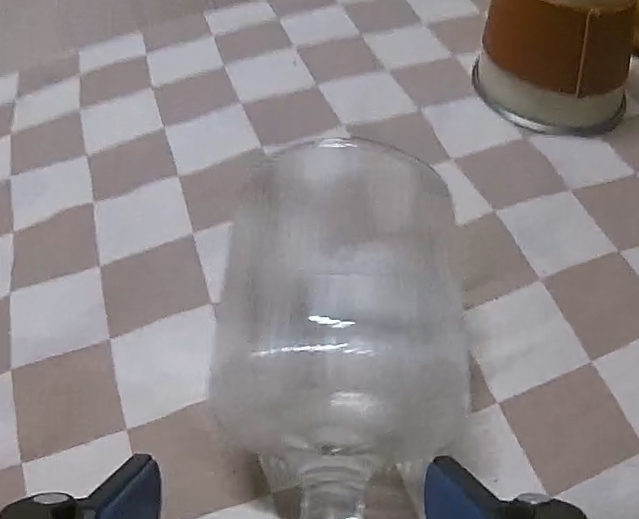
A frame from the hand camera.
Question: How far does the camera sit from the brown sleeve at column 559, row 26? Answer in a sentence.
Answer: The camera's distance to the brown sleeve at column 559, row 26 comes out to 0.262 metres.

Question: the point at column 634, row 432 vs the point at column 120, row 304, which is further away
Answer in a sentence.
Answer: Ranking the point at column 634, row 432 and the point at column 120, row 304 by depth, the farther comes out as the point at column 120, row 304.

Question: Is the point at column 594, row 141 farther from the camera than the point at column 585, row 273, or is it the other way around? Answer in a sentence.
Answer: Of the two, the point at column 594, row 141 and the point at column 585, row 273, the farther is the point at column 594, row 141.

